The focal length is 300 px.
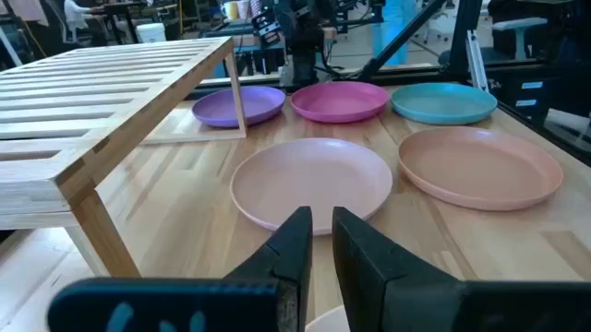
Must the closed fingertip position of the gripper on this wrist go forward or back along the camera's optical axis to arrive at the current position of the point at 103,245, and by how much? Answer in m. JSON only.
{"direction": "forward", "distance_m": 0.048}

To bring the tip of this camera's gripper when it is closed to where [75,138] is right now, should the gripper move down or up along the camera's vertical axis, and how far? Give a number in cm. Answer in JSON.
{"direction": "up", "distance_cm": 3.6}

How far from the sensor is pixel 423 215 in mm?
332

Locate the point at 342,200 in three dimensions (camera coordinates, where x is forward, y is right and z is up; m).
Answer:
(0.367, 0.055, -0.039)

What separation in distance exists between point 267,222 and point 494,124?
0.436 metres

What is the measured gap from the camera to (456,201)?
0.335 meters

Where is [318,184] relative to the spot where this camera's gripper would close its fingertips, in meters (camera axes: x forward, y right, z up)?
(0.288, 0.017, -0.003)

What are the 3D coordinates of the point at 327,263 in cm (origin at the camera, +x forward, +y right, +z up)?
(28.9, 2.9, -9.2)

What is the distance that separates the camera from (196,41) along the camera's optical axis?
1.446 feet

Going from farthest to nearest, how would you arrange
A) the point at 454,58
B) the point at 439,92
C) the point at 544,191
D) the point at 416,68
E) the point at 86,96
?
the point at 416,68
the point at 454,58
the point at 439,92
the point at 544,191
the point at 86,96

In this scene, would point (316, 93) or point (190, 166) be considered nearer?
point (190, 166)

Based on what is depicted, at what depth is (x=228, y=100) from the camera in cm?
67.6

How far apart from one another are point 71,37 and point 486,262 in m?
5.544

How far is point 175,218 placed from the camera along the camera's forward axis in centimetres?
36.4

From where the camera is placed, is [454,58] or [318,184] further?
[454,58]

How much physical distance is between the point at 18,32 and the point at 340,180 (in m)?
5.281

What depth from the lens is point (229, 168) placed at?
1.491 ft

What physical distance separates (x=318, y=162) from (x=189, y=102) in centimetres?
42.4

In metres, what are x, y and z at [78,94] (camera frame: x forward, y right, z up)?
(0.246, -0.182, 0.062)

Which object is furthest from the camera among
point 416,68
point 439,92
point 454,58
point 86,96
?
point 416,68

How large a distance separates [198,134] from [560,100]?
2.855 ft

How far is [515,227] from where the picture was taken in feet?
0.998

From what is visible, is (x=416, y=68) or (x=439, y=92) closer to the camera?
(x=439, y=92)

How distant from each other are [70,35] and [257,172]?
5260 millimetres

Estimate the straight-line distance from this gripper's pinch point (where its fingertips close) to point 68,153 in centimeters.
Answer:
13.6

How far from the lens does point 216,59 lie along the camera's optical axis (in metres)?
0.380

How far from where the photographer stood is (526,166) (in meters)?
0.391
